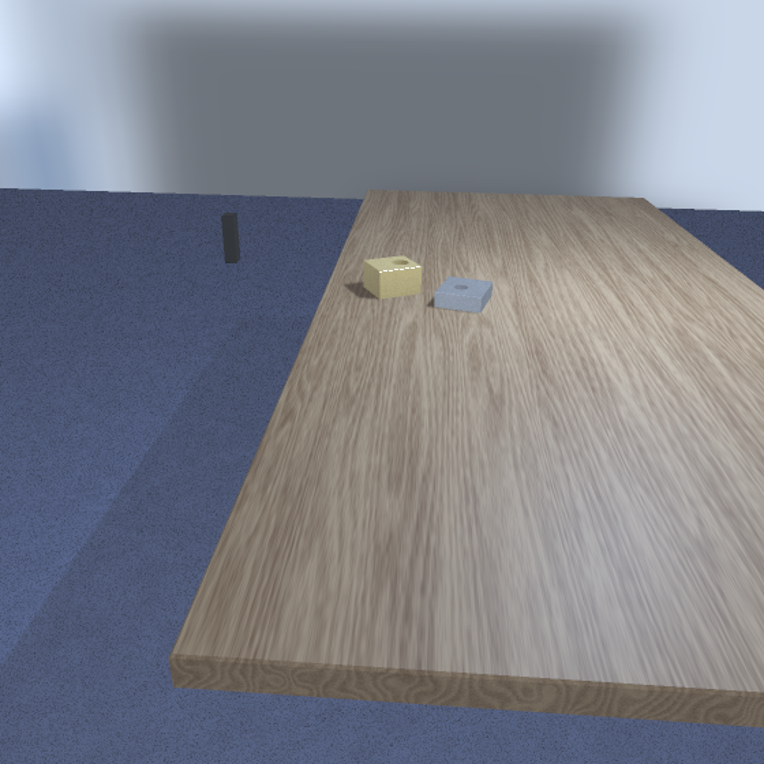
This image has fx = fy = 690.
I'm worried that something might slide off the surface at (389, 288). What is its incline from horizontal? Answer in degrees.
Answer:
90
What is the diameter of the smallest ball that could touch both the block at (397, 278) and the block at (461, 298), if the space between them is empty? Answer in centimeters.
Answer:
3.4
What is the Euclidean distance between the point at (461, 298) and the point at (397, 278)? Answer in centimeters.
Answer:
10.4
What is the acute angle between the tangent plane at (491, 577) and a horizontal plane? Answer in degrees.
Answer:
0
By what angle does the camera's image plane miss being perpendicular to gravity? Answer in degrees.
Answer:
63
